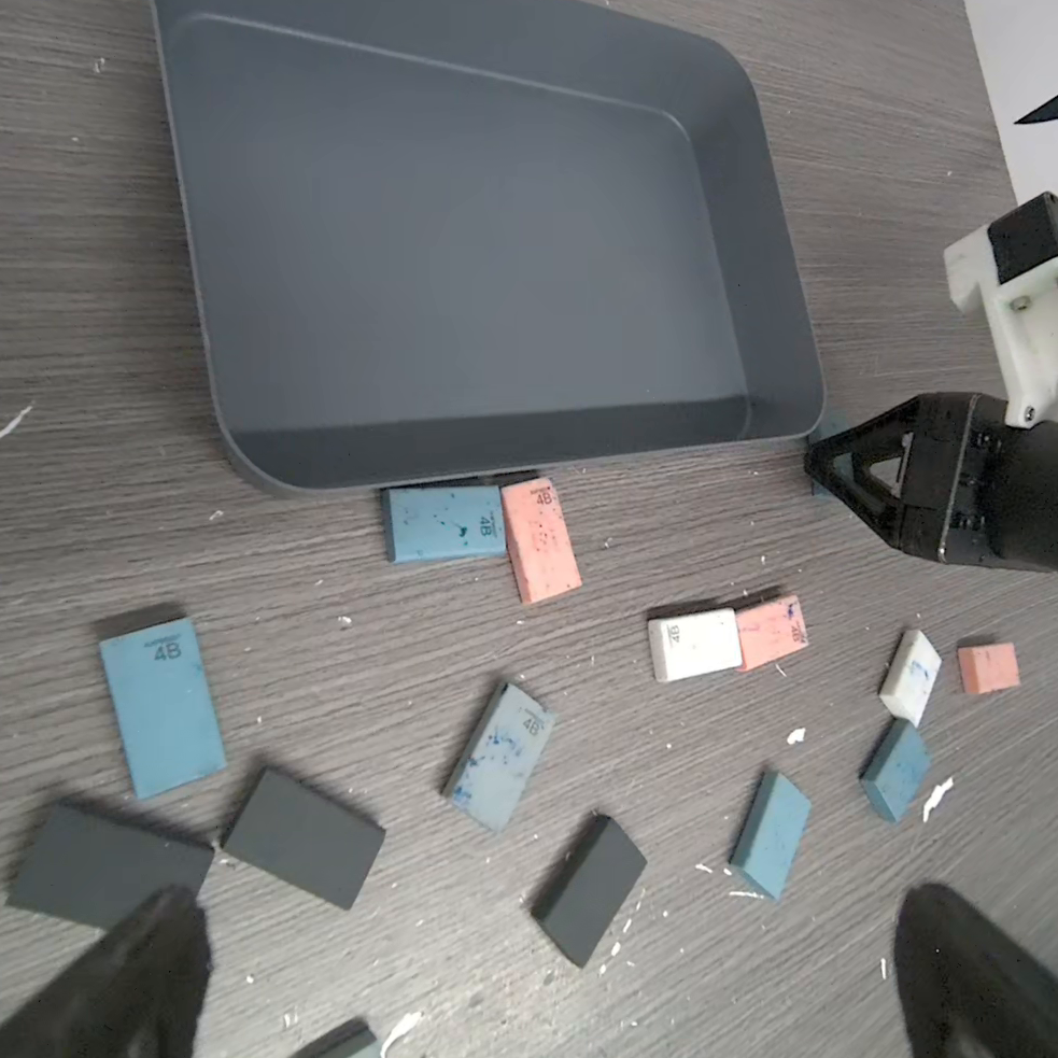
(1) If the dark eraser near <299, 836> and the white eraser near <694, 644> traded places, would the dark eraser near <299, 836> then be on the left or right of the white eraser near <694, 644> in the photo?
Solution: Right.
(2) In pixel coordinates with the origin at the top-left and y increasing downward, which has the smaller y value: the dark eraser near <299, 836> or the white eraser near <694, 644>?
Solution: The white eraser.
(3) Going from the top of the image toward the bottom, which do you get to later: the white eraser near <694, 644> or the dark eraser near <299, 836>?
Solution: The dark eraser.
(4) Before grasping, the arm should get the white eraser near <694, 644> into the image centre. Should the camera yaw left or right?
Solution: Right.
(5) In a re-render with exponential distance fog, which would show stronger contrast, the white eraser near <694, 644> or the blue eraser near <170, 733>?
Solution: The blue eraser.
